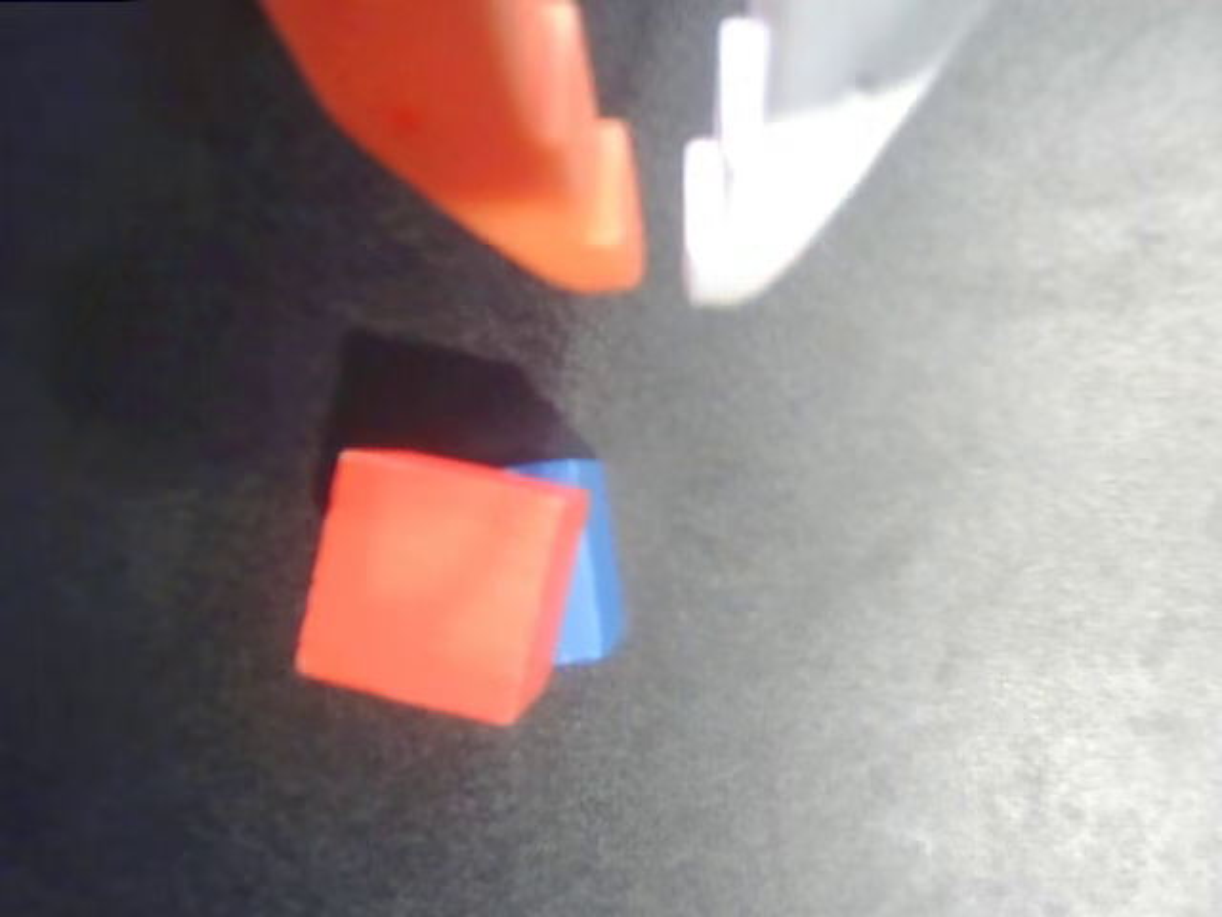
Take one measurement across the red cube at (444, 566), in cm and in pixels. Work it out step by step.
Physical span ≈ 3.4 cm
Edges: (414, 705), (467, 463)
Apparent span = √((467 - 414)² + (705 - 463)²) = 248 px
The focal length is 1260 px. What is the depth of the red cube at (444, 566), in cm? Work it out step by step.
Distance from the camera = focal length × physical span / apparent span = 1260 × 3.4 / 248 = 17.3 cm
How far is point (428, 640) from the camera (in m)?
0.168
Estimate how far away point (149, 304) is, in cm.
24.0
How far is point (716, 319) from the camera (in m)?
0.229
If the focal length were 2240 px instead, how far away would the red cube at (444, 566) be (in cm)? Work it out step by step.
Distance from the camera = focal length × physical span / apparent span = 2240 × 3.4 / 248 = 30.7 cm
